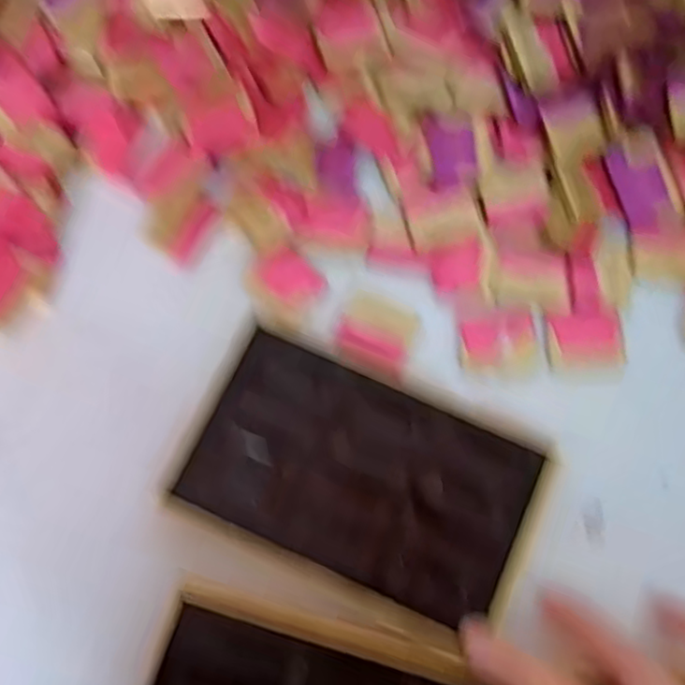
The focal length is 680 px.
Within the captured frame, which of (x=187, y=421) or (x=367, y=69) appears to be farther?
(x=367, y=69)

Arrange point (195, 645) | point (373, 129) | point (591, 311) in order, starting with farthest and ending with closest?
point (373, 129), point (591, 311), point (195, 645)

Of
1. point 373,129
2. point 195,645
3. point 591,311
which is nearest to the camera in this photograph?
point 195,645

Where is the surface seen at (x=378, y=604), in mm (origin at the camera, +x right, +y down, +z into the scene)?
(16, 118, 304)

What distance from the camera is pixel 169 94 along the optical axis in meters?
0.398

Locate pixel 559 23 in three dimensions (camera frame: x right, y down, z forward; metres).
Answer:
(0.121, -0.177, 0.369)

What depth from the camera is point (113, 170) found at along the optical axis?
1.280 feet

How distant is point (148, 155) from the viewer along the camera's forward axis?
15.45 inches

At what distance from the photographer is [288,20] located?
39.8 centimetres

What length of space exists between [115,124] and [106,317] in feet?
0.373

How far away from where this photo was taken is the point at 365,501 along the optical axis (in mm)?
320

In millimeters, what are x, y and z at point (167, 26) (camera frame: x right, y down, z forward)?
(-103, -187, 405)

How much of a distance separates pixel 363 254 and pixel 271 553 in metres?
0.163

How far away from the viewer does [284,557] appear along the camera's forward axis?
1.039 ft

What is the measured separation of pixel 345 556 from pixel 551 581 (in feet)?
0.322

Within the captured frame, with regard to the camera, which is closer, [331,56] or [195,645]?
[195,645]

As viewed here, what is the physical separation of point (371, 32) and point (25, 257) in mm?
235

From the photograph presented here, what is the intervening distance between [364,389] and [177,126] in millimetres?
191

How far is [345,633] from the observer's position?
0.301 m

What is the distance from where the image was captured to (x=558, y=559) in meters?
0.322

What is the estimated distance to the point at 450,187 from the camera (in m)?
0.369

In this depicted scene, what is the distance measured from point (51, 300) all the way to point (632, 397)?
318 mm

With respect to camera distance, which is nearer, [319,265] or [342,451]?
[342,451]
